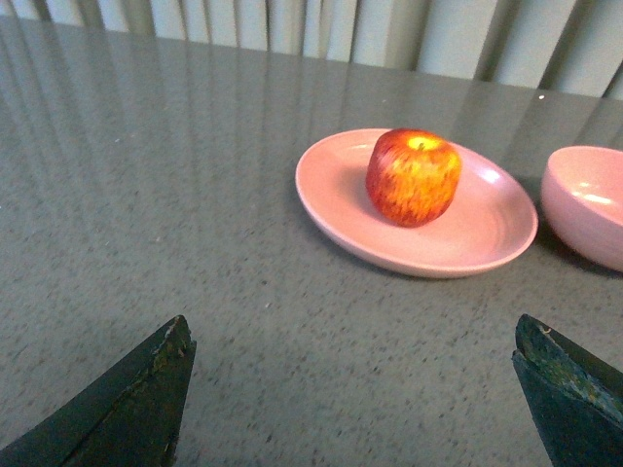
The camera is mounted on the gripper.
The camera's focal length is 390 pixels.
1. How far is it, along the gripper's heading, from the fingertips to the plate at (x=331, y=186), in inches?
about 9.5 in
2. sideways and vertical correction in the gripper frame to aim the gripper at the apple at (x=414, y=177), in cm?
right by 6.3 cm, down by 2.9 cm
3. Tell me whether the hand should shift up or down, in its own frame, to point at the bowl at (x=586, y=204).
down
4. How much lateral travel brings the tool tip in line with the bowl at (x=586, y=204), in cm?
right by 18.1 cm
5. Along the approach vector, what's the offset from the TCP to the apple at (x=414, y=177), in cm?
about 17.8 cm
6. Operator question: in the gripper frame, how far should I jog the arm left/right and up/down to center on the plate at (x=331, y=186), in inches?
right by 0.4 in, down by 2.4 in
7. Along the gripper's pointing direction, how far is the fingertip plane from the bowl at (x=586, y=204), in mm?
about 163 mm
